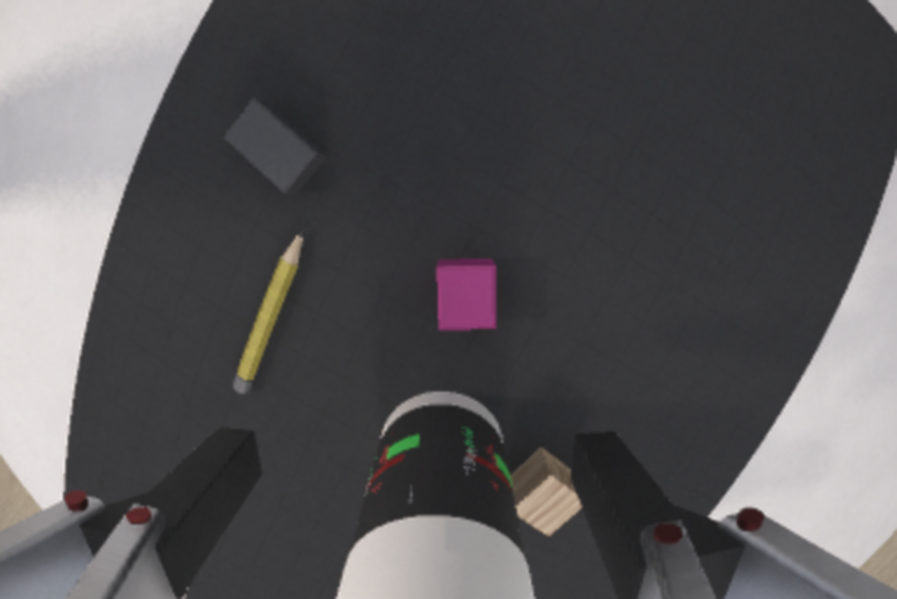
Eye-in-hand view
[request] whats the distance to the bottle from the gripper fingers
[centimeters] Roughly is fine.
[reply] 4
[request] Tell me the sideways offset of the block located at column 276, row 145 relative to the end effector. [centimeters] Roughly is fine. Count right as positive.
[reply] -7
[request] can u tell if the block located at column 467, row 294 is left or right of gripper
[reply] right
[request] What lateral offset do the fingertips have to make up to be aligned with the block located at column 544, row 492 in centimeters? Roughly is fine. Positive means right.
[reply] +5
[request] Is the pencil to the gripper's left or to its right?
[reply] left
[request] What does the arm have to do, in the gripper's frame, to bring its fingertips to the spot at column 630, row 80 in centimeters? Roughly is fine. Count right and up and forward as positive.
[reply] (+9, +12, +13)
[request] how far do I still have to push forward to be even with the block located at column 467, row 294
[centimeters] Roughly is fine.
[reply] 10
[request] gripper has to go left to reach the spot at column 164, row 416?
[reply] yes
